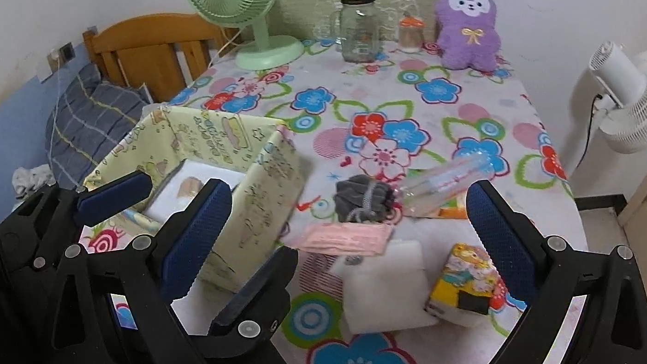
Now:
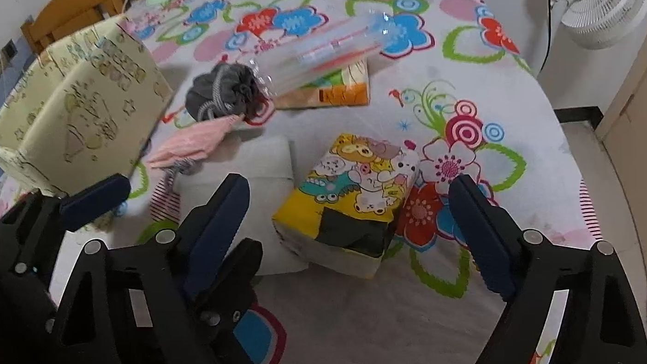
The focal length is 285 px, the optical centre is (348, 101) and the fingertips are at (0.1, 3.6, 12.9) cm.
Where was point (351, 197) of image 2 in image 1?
[470, 283]
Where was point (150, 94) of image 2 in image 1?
[293, 187]
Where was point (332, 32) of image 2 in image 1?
[453, 170]
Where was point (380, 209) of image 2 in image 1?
[486, 290]
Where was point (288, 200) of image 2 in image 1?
[437, 285]
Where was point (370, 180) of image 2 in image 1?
[478, 273]
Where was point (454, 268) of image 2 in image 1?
[514, 323]
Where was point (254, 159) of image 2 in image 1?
[403, 257]
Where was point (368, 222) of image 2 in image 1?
[480, 297]
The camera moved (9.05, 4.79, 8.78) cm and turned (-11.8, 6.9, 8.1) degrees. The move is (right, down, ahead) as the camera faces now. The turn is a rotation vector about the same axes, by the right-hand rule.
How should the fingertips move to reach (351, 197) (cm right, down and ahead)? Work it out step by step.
Same point in image 1: (470, 283)
Lens distortion: too large to triangulate
Depth ≈ 12.6 cm
Right of the camera ≈ 0.2 cm
Down from the camera ≈ 4.4 cm
From the fingertips = (right, down, depth) - fingertips = (0.2, 4.4, 12.6) - (0.1, 3.6, 12.9) = (0.1, 0.8, -0.3) cm
Between the fingers? yes
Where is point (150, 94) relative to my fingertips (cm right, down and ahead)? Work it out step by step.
Same point in image 1: (293, 187)
Lens distortion: too large to triangulate
Depth ≈ 20.7 cm
Right of the camera ≈ -17.5 cm
Down from the camera ≈ -0.6 cm
From the fingertips = (right, down, depth) - fingertips = (-17.5, -0.6, 20.7) - (0.1, 3.6, 12.9) = (-17.6, -4.2, 7.8) cm
Between the fingers? no
